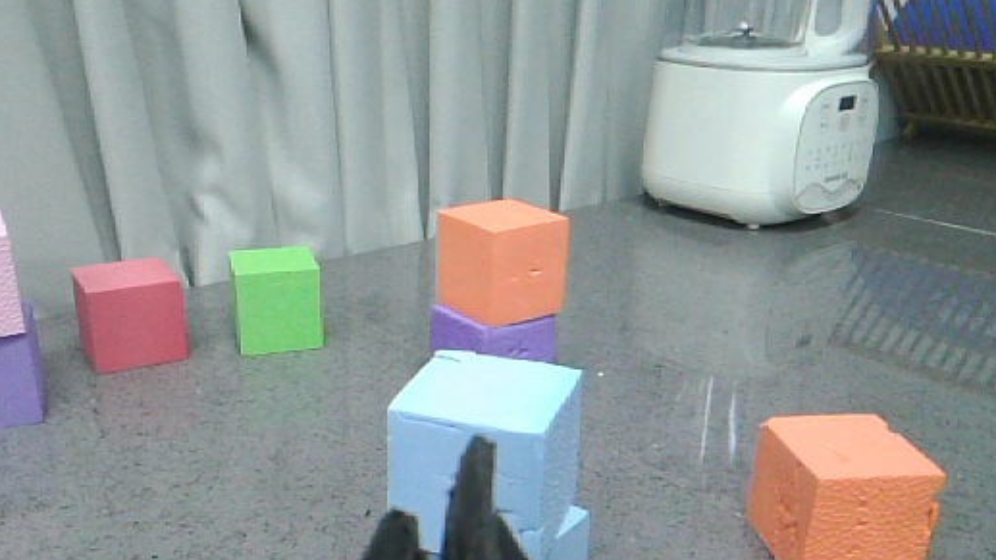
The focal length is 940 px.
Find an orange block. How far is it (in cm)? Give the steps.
Pixel: (842, 507)
Edges: (748, 501), (935, 501)
Size in pixels = 935 - 748 = 187 px
Physical size ≈ 8.6 cm
Distance from the camera = focal length · physical size / size in pixels = 940 · 8.6 / 187 = 43.2 cm
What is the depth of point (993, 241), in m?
0.983
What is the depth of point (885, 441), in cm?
45.3
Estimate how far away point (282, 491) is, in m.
0.516
